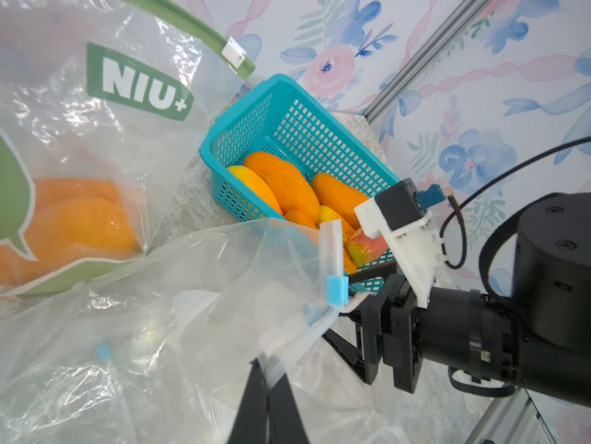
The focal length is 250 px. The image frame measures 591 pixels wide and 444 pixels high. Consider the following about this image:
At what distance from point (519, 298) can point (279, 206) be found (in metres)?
0.285

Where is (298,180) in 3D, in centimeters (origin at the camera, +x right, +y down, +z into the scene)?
(0.2, -6.4, 41.3)

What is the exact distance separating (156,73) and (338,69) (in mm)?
566

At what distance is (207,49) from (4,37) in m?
0.099

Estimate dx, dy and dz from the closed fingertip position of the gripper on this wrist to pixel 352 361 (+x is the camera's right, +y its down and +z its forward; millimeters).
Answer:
(59, 62, 128)

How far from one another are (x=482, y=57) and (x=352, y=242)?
544mm

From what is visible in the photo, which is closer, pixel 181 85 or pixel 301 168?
pixel 181 85

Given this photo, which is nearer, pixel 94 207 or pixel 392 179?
pixel 94 207

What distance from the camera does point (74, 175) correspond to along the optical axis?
14.3 centimetres

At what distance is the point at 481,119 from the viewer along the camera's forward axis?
2.055ft

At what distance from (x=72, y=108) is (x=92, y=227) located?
0.074 metres

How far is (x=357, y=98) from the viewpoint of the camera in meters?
0.736

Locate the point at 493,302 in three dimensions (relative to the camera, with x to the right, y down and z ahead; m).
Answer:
(0.149, 0.057, 0.205)

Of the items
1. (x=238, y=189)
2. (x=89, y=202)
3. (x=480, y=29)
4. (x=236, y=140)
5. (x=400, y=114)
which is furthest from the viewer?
(x=400, y=114)

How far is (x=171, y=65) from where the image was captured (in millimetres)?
150

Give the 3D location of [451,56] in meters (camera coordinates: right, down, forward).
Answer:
(0.373, -0.376, 0.653)

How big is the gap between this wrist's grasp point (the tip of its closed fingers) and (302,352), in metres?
0.014

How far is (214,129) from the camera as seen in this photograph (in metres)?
0.308

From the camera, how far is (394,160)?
0.791m

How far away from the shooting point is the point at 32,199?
0.133 m

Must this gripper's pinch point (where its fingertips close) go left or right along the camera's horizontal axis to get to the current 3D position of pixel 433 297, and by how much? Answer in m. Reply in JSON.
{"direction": "right", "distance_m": 0.122}

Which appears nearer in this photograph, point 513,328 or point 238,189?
point 513,328

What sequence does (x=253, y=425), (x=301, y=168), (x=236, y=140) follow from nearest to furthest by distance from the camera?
(x=253, y=425) < (x=236, y=140) < (x=301, y=168)

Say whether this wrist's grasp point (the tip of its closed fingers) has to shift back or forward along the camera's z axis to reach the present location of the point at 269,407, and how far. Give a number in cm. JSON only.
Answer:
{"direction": "back", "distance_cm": 2.6}

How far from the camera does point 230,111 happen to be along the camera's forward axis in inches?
13.27

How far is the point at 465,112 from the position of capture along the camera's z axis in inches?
25.46

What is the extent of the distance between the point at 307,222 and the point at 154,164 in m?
0.252
